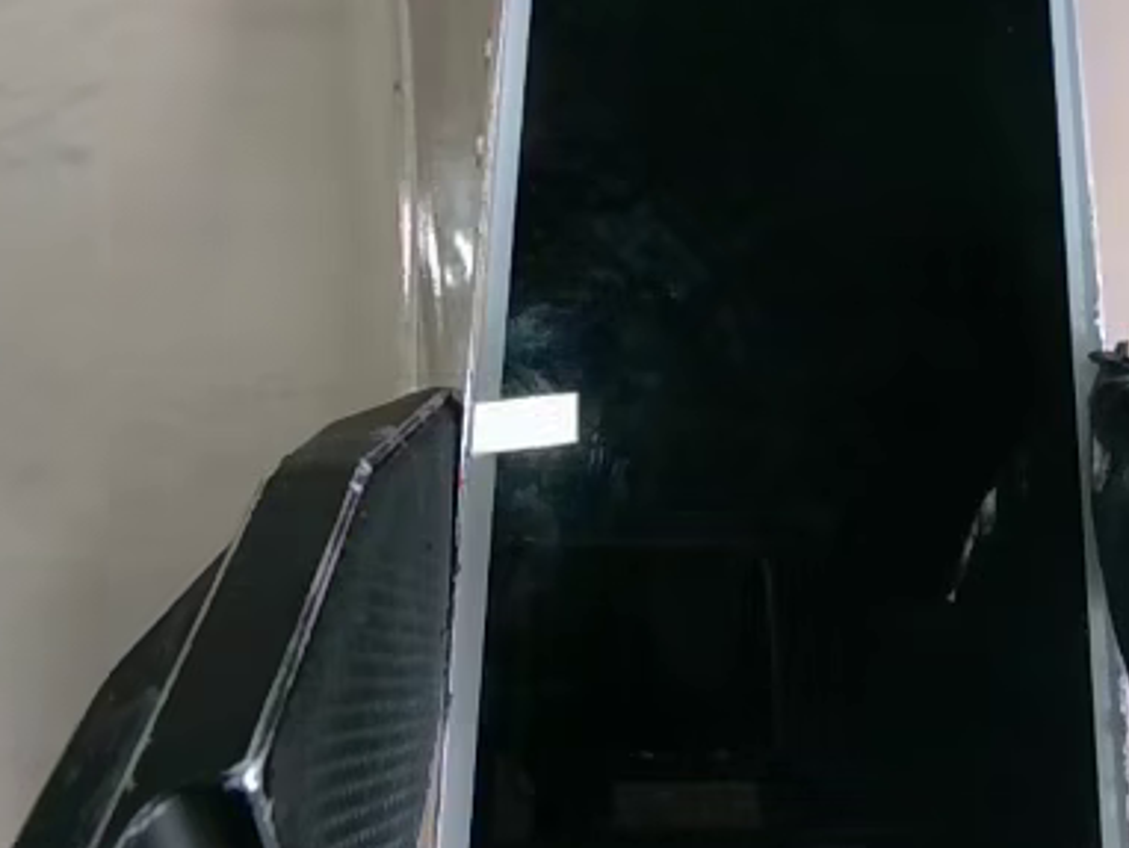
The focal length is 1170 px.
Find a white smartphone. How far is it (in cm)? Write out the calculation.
Position in the image: (784, 749)
Endpoints: (468, 406), (1083, 406)
Size in pixels = 1083 − 468 = 615 px
Actual size ≈ 5.2 cm
Depth = focal length × actual size ÷ size in pixels = 1170 × 5.2 ÷ 615 = 9.9 cm
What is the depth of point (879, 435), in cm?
9.8
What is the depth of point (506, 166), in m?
0.105
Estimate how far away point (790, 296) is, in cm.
10.2
